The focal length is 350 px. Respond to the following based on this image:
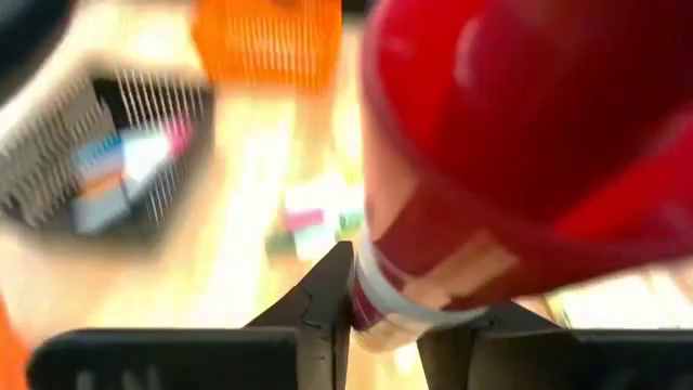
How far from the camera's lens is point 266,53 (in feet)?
1.183

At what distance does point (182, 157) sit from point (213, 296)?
10.9 cm

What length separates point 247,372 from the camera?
3.6 centimetres

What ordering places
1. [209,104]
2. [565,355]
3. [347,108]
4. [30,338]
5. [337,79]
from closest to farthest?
[565,355] → [30,338] → [209,104] → [347,108] → [337,79]

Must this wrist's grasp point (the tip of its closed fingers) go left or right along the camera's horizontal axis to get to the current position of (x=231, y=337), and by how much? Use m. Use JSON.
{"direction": "left", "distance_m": 0.022}

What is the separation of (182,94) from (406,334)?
296mm

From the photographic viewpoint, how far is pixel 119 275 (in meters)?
0.230

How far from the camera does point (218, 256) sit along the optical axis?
0.247 m

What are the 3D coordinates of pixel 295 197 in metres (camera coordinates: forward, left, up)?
(0.286, 0.044, 0.001)

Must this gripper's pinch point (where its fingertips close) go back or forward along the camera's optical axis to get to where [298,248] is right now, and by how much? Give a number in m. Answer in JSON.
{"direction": "forward", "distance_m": 0.148}

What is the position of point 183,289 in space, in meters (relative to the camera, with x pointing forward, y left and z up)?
(0.229, 0.108, -0.060)

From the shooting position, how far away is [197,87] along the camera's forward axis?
291mm

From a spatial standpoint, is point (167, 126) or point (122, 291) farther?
point (167, 126)

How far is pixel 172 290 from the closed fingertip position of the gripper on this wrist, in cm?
17.7

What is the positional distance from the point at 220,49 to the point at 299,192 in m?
0.179

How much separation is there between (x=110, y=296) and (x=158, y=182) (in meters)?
0.078

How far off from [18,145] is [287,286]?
20.6 centimetres

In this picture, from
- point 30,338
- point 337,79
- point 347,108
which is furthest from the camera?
point 337,79

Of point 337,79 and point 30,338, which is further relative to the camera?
point 337,79

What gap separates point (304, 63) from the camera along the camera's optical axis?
0.369 metres

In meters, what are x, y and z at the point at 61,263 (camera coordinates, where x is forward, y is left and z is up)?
(0.231, 0.191, -0.043)

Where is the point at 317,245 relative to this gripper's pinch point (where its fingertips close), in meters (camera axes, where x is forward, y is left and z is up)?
(0.150, 0.033, -0.016)

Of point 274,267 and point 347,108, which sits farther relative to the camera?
point 347,108

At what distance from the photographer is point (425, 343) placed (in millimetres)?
84

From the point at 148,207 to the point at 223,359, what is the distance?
0.732ft

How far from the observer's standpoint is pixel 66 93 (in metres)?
0.270

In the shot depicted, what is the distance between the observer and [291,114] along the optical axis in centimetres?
35.3
